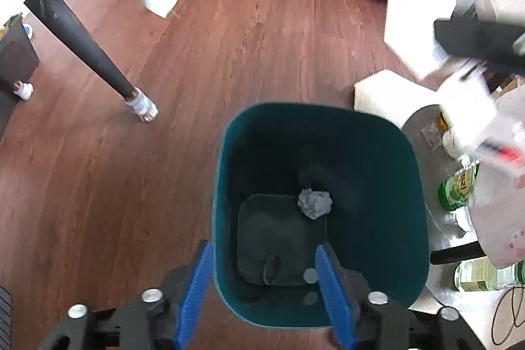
Of the crumpled grey paper ball seen at (314, 202) and the dark leg seen at (96, 58), the camera is closer to the dark leg.
The teal trash bin seen at (318, 125) sits 303 mm from the camera.
Measured point to point, the dark leg seen at (96, 58) and the teal trash bin seen at (318, 125) are 374 mm apart.
To fit around the crumpled grey paper ball seen at (314, 202), the fingers should spread 67 mm.
